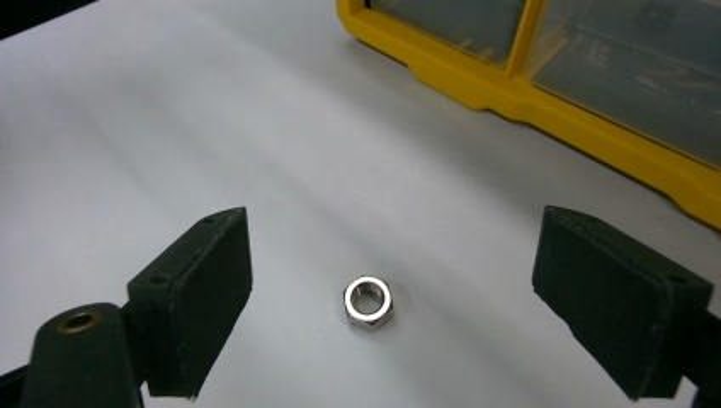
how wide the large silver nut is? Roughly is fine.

around 0.02 metres

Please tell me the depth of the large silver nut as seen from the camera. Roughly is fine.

around 0.17 metres

